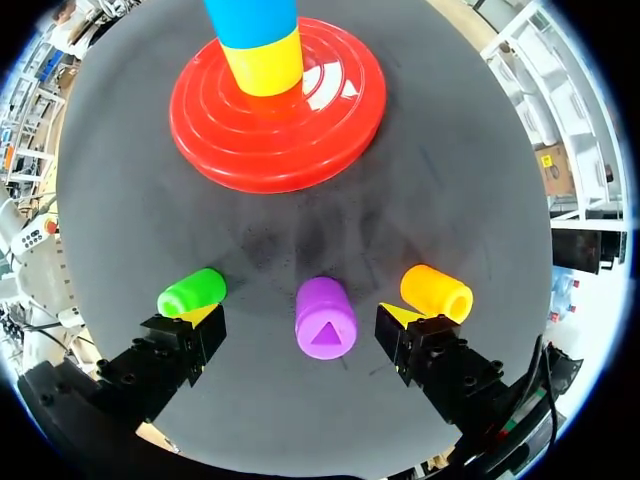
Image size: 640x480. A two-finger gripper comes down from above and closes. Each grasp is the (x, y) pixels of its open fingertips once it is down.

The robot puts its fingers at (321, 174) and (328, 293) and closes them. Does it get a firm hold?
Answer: No

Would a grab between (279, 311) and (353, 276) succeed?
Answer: Yes

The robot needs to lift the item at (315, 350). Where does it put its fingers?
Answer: [[281, 315], [366, 303]]

